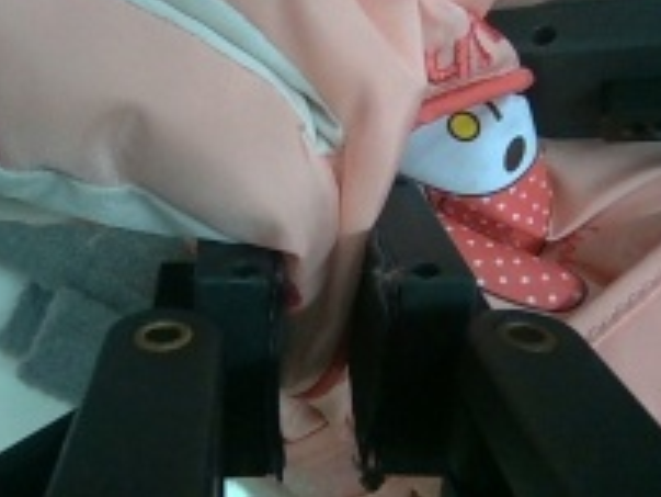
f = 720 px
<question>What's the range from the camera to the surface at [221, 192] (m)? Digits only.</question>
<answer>0.075</answer>
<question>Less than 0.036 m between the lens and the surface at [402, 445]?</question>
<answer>nope</answer>
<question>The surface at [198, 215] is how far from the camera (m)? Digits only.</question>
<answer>0.078</answer>
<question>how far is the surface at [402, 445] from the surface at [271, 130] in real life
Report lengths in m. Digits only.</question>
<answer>0.038</answer>
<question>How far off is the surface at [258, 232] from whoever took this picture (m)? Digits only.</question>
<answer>0.079</answer>
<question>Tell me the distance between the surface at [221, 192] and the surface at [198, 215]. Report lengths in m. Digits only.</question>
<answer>0.005</answer>
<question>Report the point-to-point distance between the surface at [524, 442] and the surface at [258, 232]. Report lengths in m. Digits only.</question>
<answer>0.035</answer>
